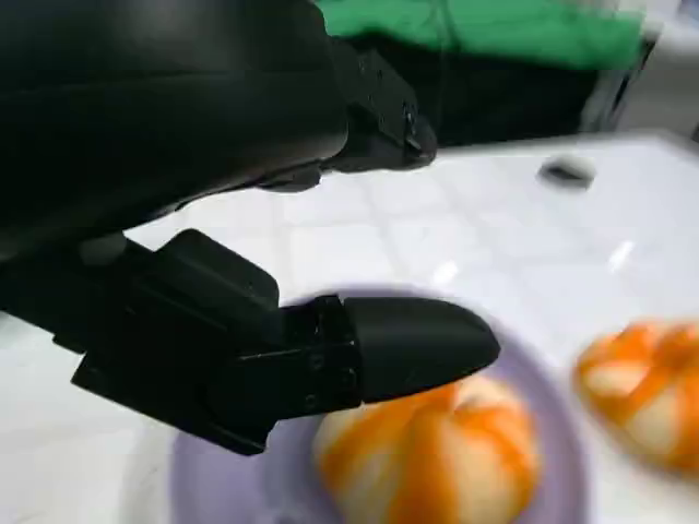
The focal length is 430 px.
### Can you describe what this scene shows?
A black gripper reaches in from the left over a white tiled surface. Below it is a round purple plate holding a rounded cream and orange item that looks like a bun, and a similar one sits off to the right. Something green and black is in the background.

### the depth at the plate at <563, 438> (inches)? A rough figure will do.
9 inches

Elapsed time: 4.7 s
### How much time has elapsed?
4.7 seconds

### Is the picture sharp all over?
No, the gripper is fairly clear but the rest of the scene is blurry.

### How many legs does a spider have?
A spider has eight legs.

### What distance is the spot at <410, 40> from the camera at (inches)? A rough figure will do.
26 inches

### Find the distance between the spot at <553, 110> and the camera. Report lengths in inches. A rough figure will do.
30 inches

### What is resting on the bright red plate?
The plate is purple, not red; it holds a cream and orange bun-like item.

